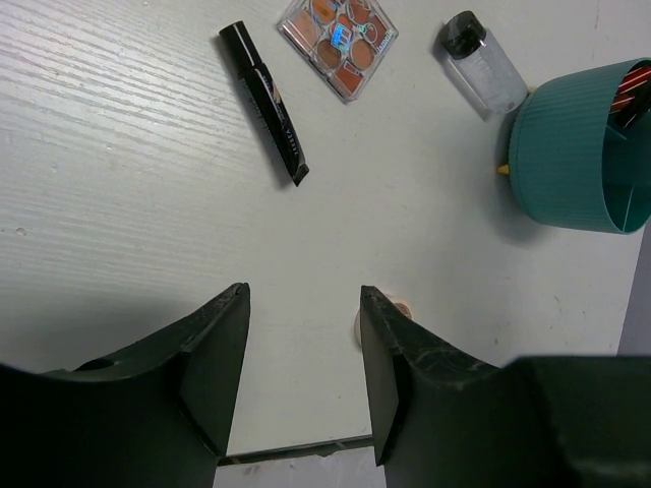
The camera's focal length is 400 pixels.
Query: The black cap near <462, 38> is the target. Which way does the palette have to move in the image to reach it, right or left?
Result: Right.
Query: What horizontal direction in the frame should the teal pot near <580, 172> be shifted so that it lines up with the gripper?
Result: Left.
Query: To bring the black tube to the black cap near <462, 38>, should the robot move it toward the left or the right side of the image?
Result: Right.
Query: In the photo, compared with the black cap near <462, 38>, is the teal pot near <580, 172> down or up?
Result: Down.
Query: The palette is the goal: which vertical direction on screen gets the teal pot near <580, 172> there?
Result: Up.
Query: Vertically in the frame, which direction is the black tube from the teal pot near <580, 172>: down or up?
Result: Up.
